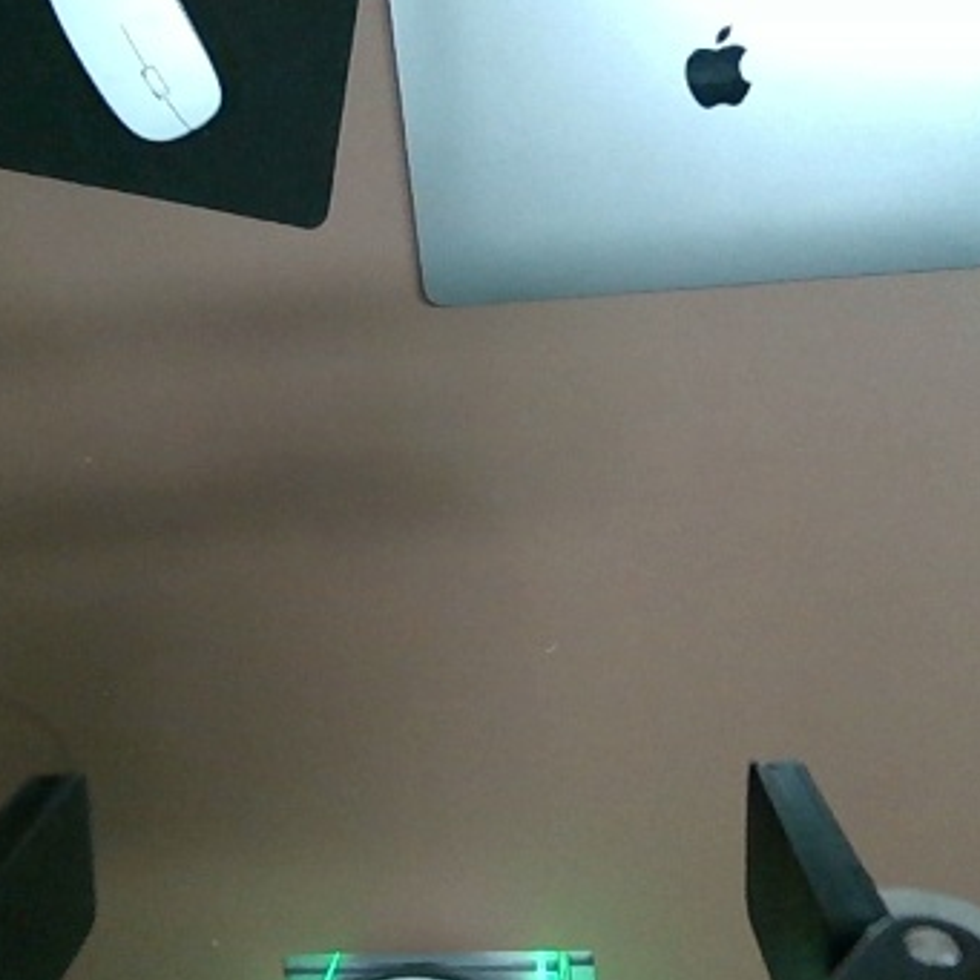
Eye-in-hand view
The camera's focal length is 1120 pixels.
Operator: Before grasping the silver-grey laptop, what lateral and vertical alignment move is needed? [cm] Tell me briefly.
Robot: 11.6 cm to the right and 17.9 cm up, roughly.
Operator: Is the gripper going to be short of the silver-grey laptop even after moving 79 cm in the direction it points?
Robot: no
